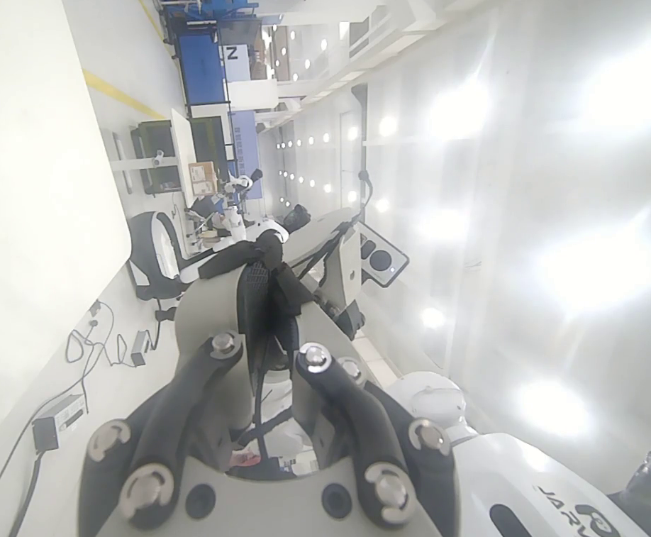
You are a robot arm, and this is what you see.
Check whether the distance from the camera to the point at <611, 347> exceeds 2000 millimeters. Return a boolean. True
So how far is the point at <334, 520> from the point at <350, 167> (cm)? Close to 675.5 centimeters.
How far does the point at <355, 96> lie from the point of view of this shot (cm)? Roughly 625.4 centimeters.
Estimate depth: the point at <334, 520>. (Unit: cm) It's about 6.0 centimeters away.
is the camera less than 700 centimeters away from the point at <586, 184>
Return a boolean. True
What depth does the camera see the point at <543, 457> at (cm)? It's roughly 44.8 centimeters from the lens.
